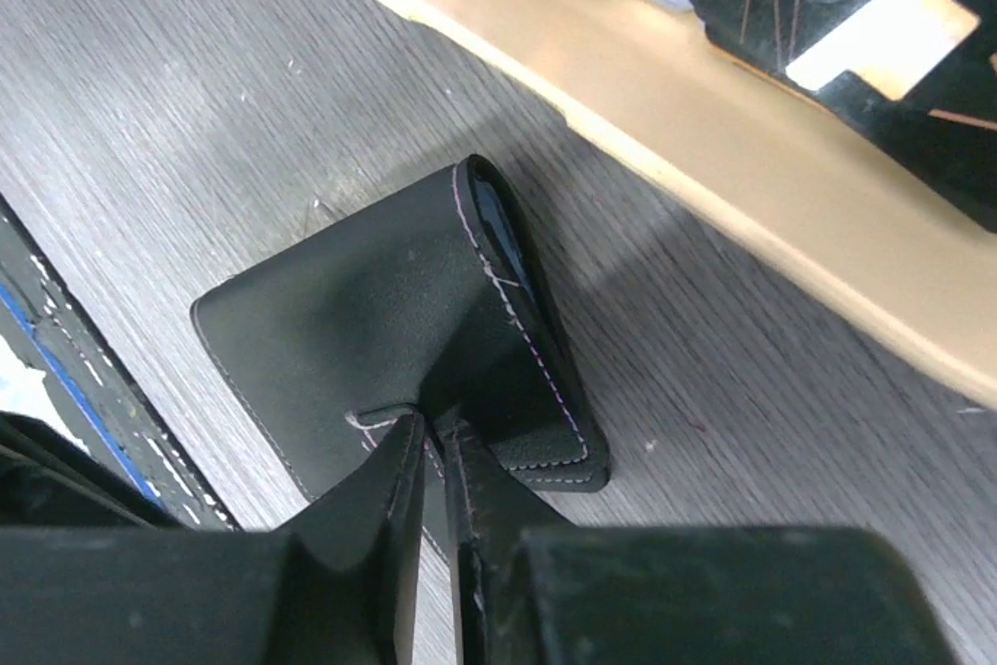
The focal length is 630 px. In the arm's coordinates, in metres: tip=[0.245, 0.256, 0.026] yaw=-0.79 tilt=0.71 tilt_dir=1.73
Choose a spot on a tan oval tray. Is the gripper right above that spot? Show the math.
Tan oval tray: pixel (955, 293)
Where the gripper would land: (475, 394)
Gap right in the image ≈ 0.083 m
Gap up in the image ≈ 0.060 m
Image right, in the arm's axes = (cos(yaw), sin(yaw)) = (cos(-0.79), sin(-0.79)) = (0.704, -0.710)
Image up, in the arm's axes = (-sin(yaw), cos(yaw)) = (0.710, 0.704)
Move = gap right · image right + gap up · image up = 0.083 · (0.704, -0.710) + 0.060 · (0.710, 0.704) = (0.101, -0.017) m
Goal = tip + move = (0.245, 0.256) + (0.101, -0.017) = (0.346, 0.239) m
Length of the move = √(0.101² + (-0.017)²) = 0.102 m
Lined up (within 0.02 m)? 0.102 ≥ 0.02, so no
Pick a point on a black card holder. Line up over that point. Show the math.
Black card holder: pixel (394, 320)
Where the gripper would land: (475, 394)
Gap right in the image ≈ -0.010 m
Gap up in the image ≈ 0.025 m
Image right, in the arm's axes = (cos(yaw), sin(yaw)) = (cos(-0.79), sin(-0.79)) = (0.704, -0.710)
Image up, in the arm's axes = (-sin(yaw), cos(yaw)) = (0.710, 0.704)
Move = gap right · image right + gap up · image up = -0.010 · (0.704, -0.710) + 0.025 · (0.710, 0.704) = (0.011, 0.025) m
Goal = tip + move = (0.245, 0.256) + (0.011, 0.025) = (0.256, 0.281) m
Length of the move = √(0.011² + 0.025²) = 0.027 m
Lined up before moving (within 0.02 m)? 0.027 ≥ 0.02, so no
